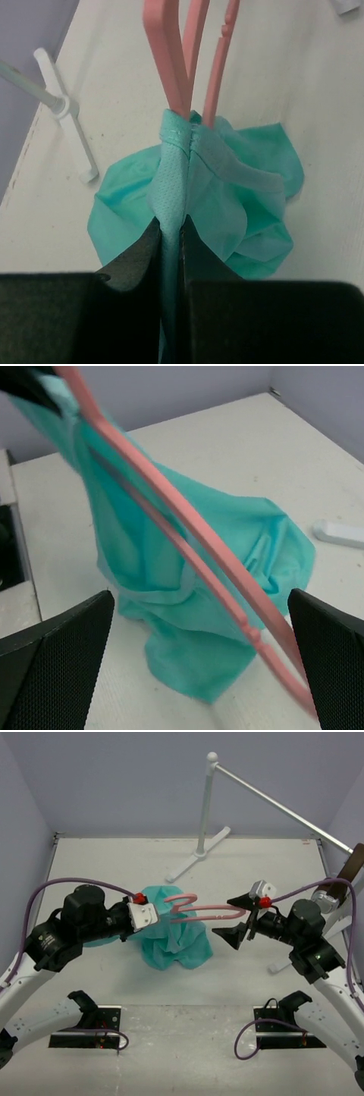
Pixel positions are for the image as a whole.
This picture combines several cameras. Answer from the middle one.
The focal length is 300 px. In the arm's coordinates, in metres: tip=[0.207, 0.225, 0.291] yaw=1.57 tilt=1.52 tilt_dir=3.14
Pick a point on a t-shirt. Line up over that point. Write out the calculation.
T-shirt: at (205, 658)
Where the gripper would land: (205, 700)
Offset right in the picture: about 0.002 m
Offset up in the picture: about 0.052 m
Picture right, in the arm's axes = (cos(yaw), sin(yaw)) = (cos(1.57), sin(1.57)) = (0.001, 1.000)
Picture up, in the arm's axes = (-sin(yaw), cos(yaw)) = (-1.000, 0.001)
Move = offset right * picture right + offset up * picture up = 0.002 * (0.001, 1.000) + 0.052 * (-1.000, 0.001) = (-0.052, 0.002) m
New position = tip + move = (0.207, 0.225) + (-0.052, 0.002) = (0.155, 0.227) m
Length of the move = sqrt((-0.052)^2 + 0.002^2) = 0.052 m
Lined up before the move (within 0.02 m)? 0.052 >= 0.02, so no
